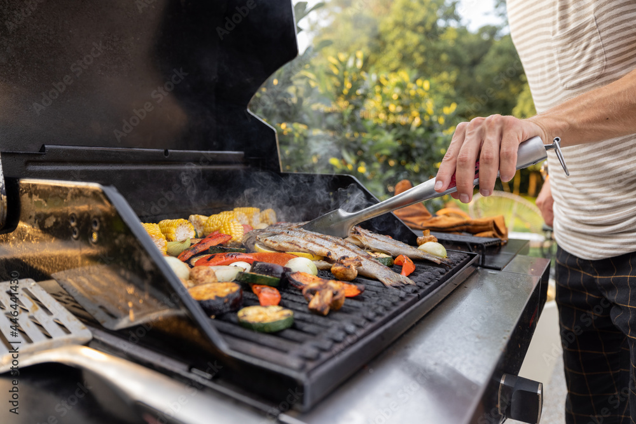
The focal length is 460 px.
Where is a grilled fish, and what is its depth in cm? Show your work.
Location: (323, 248)
Endpoints: (250, 231), (412, 281)
Apparent span = √((412 - 250)² + (281 - 231)²) = 170 px
Physical span ≈ 22.2 cm
Distance = focal length · physical span / apparent span = 460 · 22.2 / 170 = 60.1 cm
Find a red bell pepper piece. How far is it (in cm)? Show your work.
Location: (243, 258)
Endpoints: (194, 263), (296, 257)
Apparent span = √((296 - 194)² + (263 - 257)²) = 102 px
Physical span ≈ 12.7 cm
Distance = focal length · physical span / apparent span = 460 · 12.7 / 102 = 57.3 cm
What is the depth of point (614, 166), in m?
0.637
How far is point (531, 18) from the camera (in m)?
0.716
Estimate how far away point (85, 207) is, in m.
0.411
